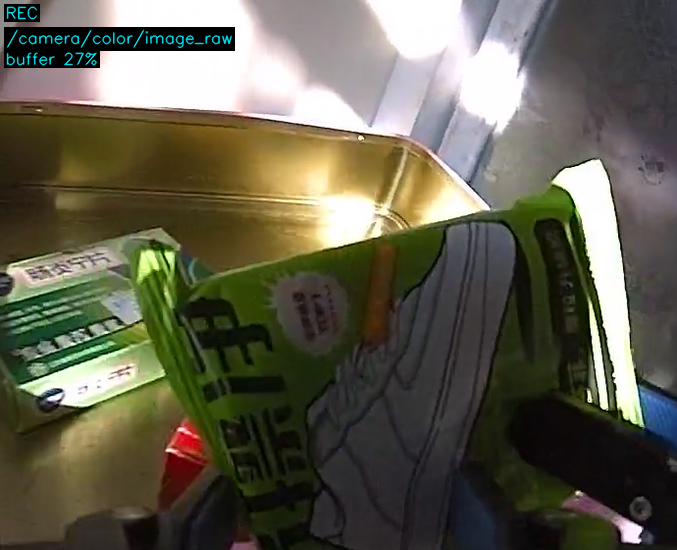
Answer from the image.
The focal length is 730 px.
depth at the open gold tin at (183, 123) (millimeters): 429
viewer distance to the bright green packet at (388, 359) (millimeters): 132
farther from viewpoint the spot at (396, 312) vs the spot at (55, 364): spot at (55, 364)
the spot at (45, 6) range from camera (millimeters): 379
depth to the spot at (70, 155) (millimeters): 413
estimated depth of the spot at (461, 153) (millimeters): 658
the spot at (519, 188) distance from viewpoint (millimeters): 636
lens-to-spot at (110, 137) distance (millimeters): 416
